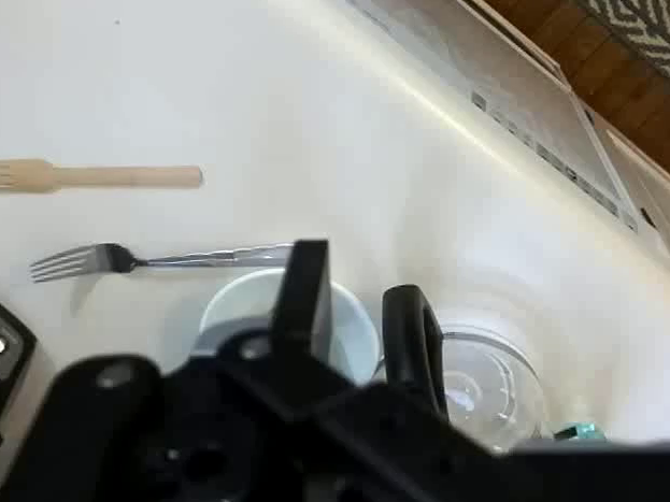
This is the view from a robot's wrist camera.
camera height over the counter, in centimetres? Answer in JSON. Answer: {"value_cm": 52.0}
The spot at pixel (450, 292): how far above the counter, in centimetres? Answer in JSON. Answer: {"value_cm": 0.0}
